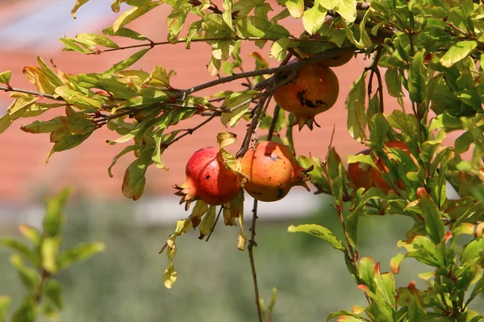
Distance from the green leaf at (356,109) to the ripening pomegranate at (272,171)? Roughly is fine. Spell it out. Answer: fourteen centimetres
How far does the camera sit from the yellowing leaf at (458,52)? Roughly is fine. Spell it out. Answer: one hundred twenty-three centimetres
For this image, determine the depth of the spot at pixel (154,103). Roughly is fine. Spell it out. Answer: one hundred thirty-four centimetres
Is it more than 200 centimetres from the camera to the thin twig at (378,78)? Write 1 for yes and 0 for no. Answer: 0
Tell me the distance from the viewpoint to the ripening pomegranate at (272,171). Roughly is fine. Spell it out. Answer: one hundred thirty-seven centimetres
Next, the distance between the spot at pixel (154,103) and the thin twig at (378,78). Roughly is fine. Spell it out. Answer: twenty-nine centimetres
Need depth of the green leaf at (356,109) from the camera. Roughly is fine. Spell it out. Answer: one hundred forty-four centimetres
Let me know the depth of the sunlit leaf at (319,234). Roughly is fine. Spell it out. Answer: one hundred thirty-three centimetres
